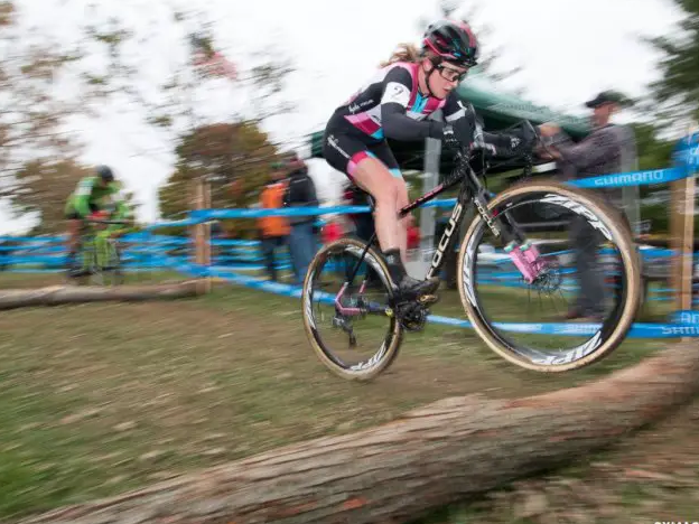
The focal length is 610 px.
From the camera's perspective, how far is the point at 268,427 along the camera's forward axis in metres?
3.06

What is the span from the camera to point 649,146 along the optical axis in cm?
952

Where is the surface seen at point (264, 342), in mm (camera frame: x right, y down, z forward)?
(-718, 679, 5219)

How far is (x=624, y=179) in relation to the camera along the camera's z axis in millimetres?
3686

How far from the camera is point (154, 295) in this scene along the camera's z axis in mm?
7817

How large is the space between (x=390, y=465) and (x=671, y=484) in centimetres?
106

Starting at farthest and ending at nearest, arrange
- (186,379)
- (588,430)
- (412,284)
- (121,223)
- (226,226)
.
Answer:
(226,226) > (121,223) > (186,379) > (412,284) > (588,430)

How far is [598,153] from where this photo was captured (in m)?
5.28

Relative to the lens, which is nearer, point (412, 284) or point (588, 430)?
point (588, 430)

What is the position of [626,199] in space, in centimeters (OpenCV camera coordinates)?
(278, -62, 614)

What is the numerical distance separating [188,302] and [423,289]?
5.01 metres

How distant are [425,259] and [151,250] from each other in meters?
8.29

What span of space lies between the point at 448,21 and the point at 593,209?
4.15ft

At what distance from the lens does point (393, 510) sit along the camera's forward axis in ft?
6.88

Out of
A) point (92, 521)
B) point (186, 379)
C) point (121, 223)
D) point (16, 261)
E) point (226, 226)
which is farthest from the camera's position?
point (226, 226)

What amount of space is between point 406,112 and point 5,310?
18.8ft

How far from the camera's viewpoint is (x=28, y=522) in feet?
6.03

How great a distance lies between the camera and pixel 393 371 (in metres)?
4.07

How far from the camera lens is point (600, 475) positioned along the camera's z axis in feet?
7.83

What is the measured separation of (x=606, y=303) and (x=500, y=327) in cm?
55

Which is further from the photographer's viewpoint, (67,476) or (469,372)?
(469,372)

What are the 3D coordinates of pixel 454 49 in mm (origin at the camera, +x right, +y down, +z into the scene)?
(541, -1097, 3160)

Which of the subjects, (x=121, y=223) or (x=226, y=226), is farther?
(x=226, y=226)
